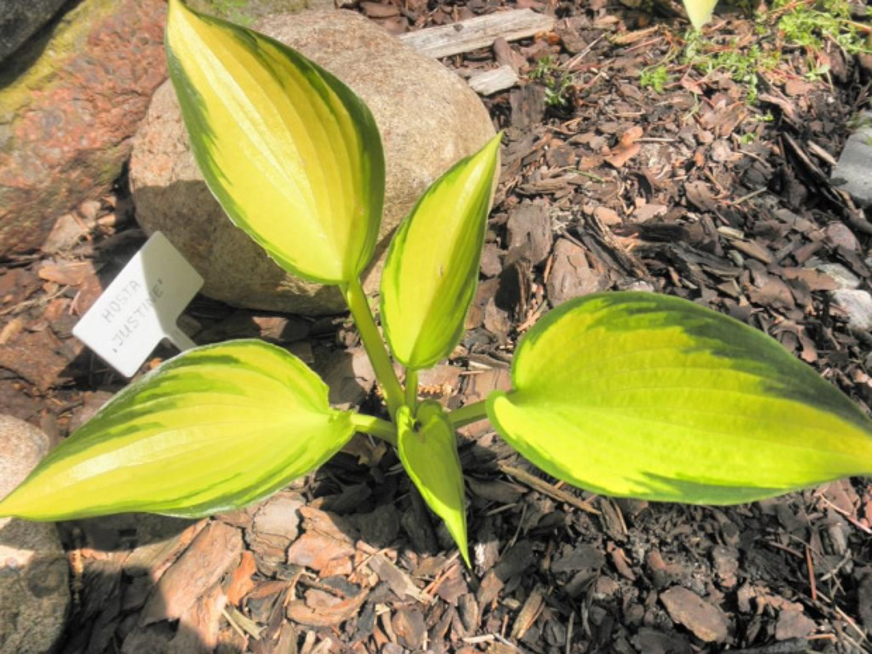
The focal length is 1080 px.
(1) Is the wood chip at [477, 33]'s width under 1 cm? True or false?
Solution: False.
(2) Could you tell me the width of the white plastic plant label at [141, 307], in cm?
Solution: 6.4 cm.
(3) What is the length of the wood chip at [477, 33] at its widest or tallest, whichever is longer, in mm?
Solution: 110 mm.
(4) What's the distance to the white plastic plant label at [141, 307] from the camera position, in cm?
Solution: 53.5 cm.
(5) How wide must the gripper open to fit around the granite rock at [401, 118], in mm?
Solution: 186 mm.
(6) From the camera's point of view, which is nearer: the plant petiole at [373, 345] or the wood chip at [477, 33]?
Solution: The plant petiole.
